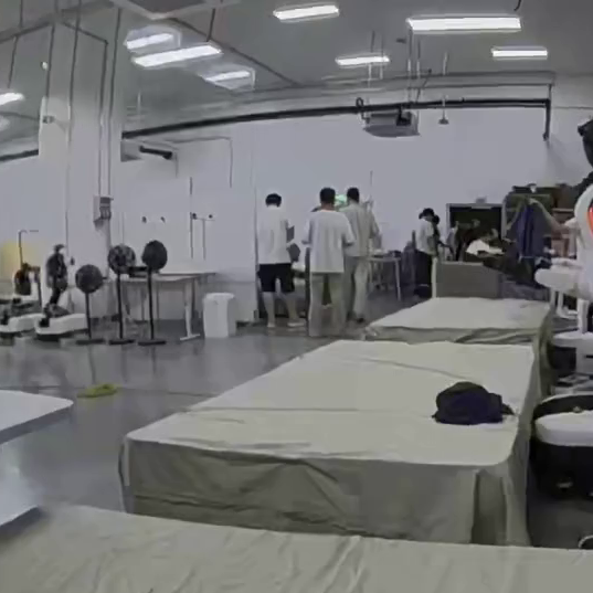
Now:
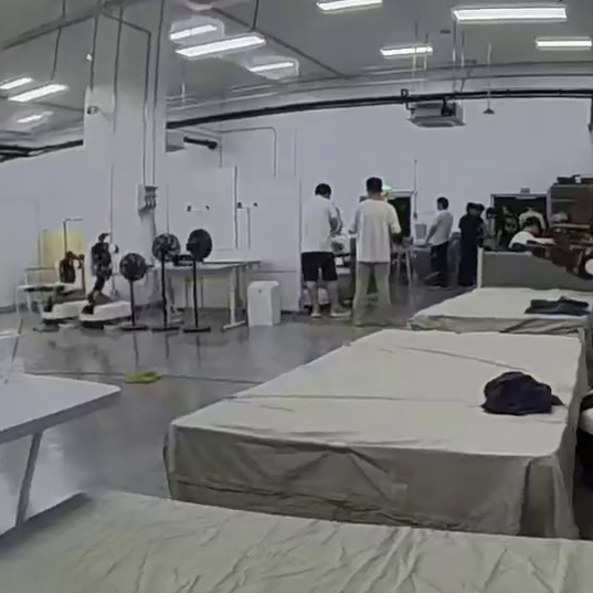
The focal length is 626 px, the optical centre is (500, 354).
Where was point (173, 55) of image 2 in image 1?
[130, 64]
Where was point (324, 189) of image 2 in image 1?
[275, 199]
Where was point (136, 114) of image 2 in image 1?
[92, 123]
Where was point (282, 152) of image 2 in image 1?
[237, 163]
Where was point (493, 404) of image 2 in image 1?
[444, 414]
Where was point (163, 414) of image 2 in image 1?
[119, 428]
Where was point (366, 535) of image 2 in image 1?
[317, 545]
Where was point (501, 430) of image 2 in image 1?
[453, 439]
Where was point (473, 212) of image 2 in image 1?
[427, 222]
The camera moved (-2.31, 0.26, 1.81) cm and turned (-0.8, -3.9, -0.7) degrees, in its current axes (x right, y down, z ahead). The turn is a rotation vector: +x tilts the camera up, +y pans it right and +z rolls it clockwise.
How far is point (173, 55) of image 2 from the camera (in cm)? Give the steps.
Same point in image 1: (130, 64)
Lens distortion: too large to triangulate
Estimated depth ≈ 703.7 cm
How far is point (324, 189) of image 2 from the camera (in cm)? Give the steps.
Same point in image 1: (275, 199)
Lens distortion: too large to triangulate
Estimated depth ≈ 684.7 cm
